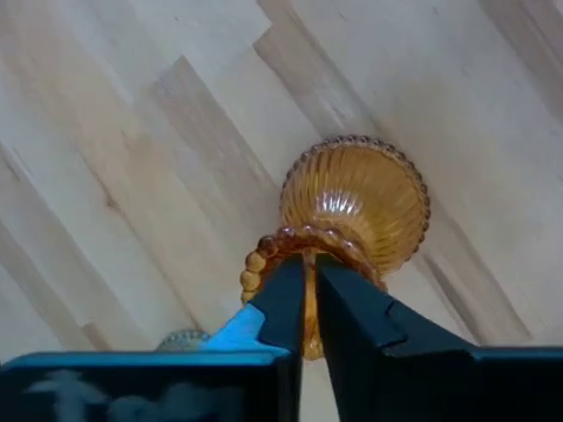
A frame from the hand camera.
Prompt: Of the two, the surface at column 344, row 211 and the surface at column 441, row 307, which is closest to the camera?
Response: The surface at column 344, row 211

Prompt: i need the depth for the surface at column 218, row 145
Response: 7.6 inches

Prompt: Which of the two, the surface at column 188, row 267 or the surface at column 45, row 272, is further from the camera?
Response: The surface at column 45, row 272

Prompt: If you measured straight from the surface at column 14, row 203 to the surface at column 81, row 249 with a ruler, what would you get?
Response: 2.2 inches

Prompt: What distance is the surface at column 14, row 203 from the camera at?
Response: 9.7 inches

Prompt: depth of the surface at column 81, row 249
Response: 9.4 inches

